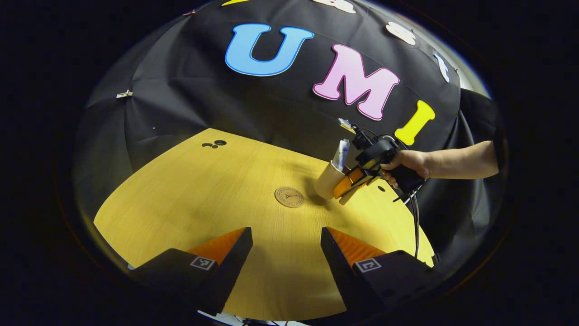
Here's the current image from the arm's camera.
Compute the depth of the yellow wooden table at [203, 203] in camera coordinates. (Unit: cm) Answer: ~28.6 cm.
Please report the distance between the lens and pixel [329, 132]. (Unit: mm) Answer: ~632 mm.
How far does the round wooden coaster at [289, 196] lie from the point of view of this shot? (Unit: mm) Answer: ~411 mm.
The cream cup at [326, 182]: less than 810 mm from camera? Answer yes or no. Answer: Yes.
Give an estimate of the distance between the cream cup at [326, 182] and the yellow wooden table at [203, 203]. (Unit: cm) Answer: ~32.1 cm.
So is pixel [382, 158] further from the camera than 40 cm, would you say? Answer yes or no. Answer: No.
